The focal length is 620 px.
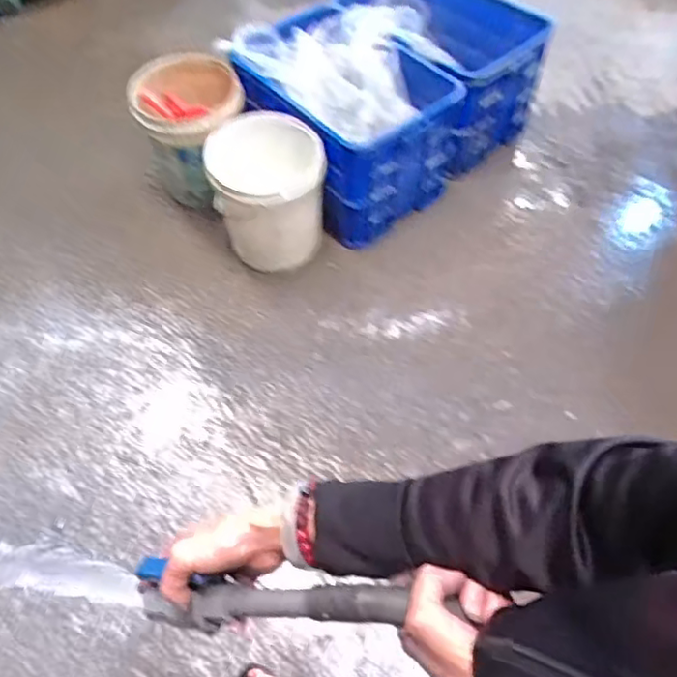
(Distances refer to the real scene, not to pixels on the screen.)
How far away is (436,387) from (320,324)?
0.373 meters

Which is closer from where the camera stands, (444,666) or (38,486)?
(444,666)

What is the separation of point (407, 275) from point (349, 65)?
648mm

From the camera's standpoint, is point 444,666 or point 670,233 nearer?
point 444,666

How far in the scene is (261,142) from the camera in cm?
159.5

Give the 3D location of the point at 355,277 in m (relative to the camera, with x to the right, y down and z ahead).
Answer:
(0.050, -0.180, 1.826)

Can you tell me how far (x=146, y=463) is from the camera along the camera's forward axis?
1507mm

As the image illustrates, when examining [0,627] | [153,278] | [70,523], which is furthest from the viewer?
[153,278]

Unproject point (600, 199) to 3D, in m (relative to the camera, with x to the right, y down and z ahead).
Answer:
(0.895, -0.475, 2.126)

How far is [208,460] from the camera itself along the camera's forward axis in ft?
4.941

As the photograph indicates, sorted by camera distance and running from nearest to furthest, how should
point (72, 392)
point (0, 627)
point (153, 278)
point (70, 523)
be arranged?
point (0, 627), point (70, 523), point (72, 392), point (153, 278)

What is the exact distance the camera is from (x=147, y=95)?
1.754 meters

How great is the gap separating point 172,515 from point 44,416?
0.451 metres

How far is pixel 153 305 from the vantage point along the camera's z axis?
1771 millimetres

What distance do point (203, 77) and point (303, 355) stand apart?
840 millimetres

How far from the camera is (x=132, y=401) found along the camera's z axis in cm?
159.3

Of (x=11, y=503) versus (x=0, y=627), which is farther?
(x=11, y=503)

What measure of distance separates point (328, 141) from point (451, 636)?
4.695 ft

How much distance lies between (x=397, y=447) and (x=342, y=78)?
1066 mm

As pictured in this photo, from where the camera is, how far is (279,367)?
5.395ft

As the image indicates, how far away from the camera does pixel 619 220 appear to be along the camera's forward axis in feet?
6.662

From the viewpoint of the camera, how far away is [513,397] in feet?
5.285

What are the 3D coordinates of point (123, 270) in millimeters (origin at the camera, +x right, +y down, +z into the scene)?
(-623, -197, 1799)
